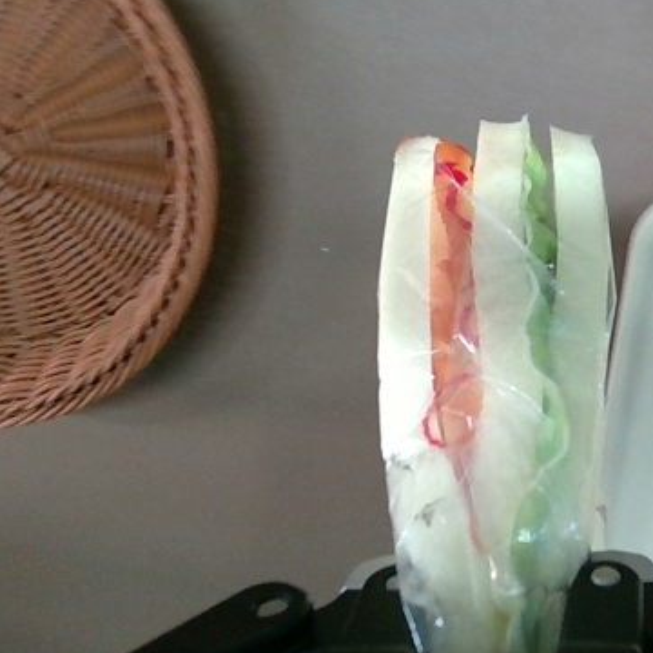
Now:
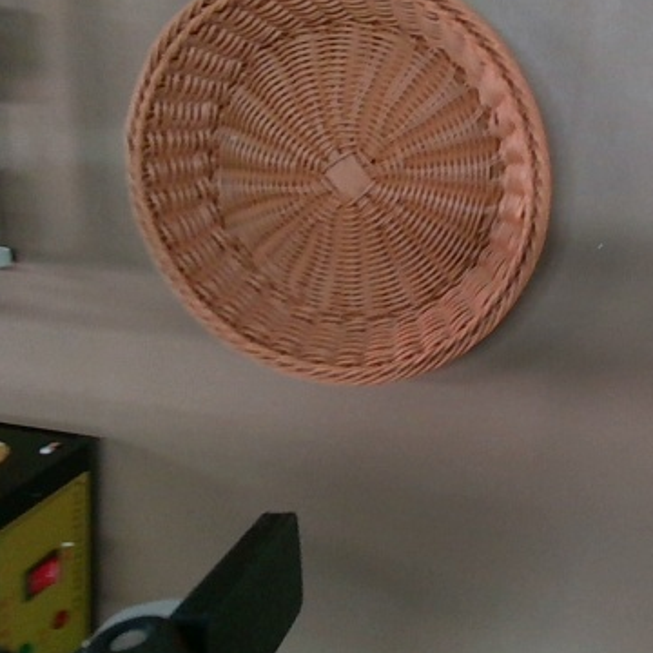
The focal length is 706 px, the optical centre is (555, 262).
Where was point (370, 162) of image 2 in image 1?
[4, 132]
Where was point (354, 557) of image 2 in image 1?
[33, 650]
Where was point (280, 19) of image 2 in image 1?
out of view
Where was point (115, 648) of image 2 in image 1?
on the gripper
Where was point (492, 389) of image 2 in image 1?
[198, 433]
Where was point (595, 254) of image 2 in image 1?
[320, 260]
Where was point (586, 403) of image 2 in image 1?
[320, 453]
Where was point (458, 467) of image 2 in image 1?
[161, 532]
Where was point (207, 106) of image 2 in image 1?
out of view
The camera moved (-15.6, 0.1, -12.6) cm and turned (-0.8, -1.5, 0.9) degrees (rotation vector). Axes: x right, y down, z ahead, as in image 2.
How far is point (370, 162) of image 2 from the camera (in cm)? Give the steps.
In image 1: (4, 132)
Lens distortion: small
With the camera's turn undone = (4, 132) rotated by (0.8, 1.5, -0.9) degrees = (30, 133)
Disparity in x = 30 - 370 = -340 px
Pixels from centre = 30 - 555 = -525 px
Depth = (focal length * move right - pixels from centre * move ahead) / disparity = (706 * (-15.6) - (-525) * (-12.6)) / (-340) = (-11013.6 - 6615) / (-340) = -17628.6 / (-340) = 51.8 cm
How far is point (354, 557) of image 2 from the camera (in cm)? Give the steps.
In image 1: (33, 650)
Lens distortion: small
With the camera's turn undone = (33, 650) rotated by (0.8, 1.5, -0.9) degrees = (71, 638)
Disparity in x = 71 - 354 = -283 px
Pixels from centre = 71 - 555 = -484 px
Depth = (focal length * move right - pixels from centre * move ahead) / disparity = (706 * (-15.6) - (-484) * (-12.6)) / (-283) = (-11013.6 - 6098.4) / (-283) = -17112 / (-283) = 60.5 cm
